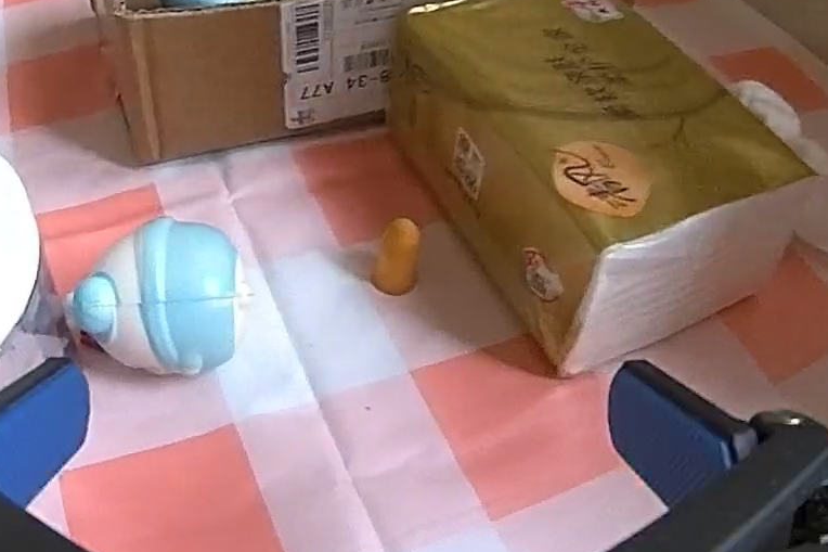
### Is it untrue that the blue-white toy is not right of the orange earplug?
no

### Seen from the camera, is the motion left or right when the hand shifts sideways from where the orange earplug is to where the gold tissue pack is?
right

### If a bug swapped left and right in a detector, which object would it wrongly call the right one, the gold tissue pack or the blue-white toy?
the blue-white toy

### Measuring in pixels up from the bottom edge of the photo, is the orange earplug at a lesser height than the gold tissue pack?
yes

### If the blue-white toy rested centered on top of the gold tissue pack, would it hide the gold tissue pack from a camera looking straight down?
no

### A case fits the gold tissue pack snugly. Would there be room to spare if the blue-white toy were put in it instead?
yes

